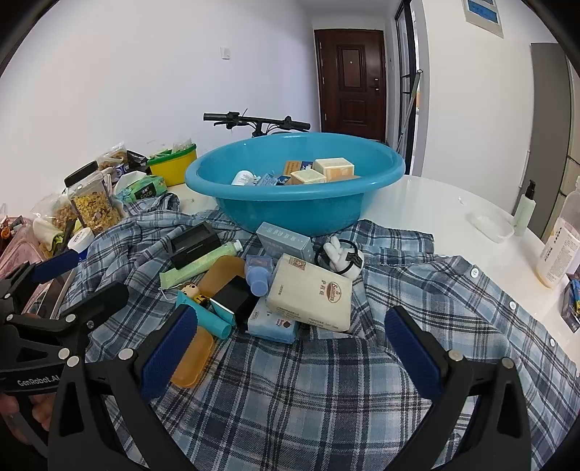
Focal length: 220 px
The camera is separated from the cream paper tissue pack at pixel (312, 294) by 0.19 m.
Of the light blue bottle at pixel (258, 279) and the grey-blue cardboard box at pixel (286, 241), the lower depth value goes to the light blue bottle.
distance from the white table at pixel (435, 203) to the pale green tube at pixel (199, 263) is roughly 0.43 m
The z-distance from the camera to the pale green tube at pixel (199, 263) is 0.26 m.
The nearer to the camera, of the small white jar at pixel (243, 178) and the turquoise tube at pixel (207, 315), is the turquoise tube.
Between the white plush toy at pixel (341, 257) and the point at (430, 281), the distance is 0.11 m.
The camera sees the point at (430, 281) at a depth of 0.22 m.
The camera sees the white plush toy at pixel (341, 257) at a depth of 0.24 m.
